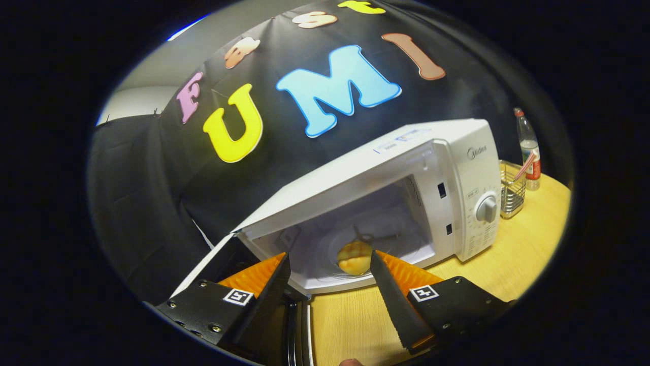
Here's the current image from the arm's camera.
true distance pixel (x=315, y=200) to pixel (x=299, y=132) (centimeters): 41.6
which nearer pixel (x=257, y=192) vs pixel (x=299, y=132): pixel (x=299, y=132)
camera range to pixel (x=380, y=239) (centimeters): 31.5
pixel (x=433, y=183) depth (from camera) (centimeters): 15.6
